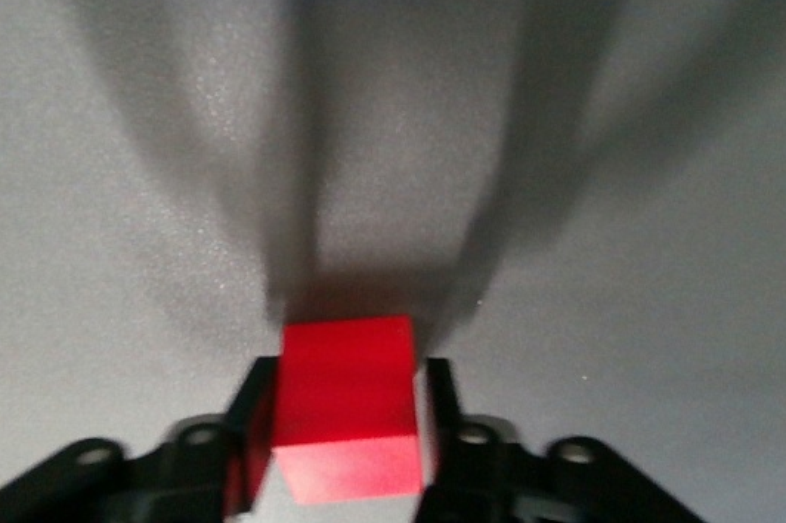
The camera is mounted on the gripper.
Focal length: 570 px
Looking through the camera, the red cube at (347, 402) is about 5.4 inches away.
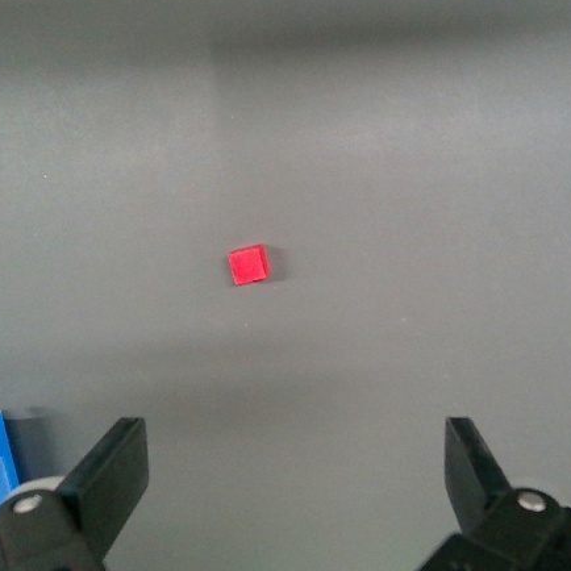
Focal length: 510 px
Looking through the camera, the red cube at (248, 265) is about 23.3 inches away.
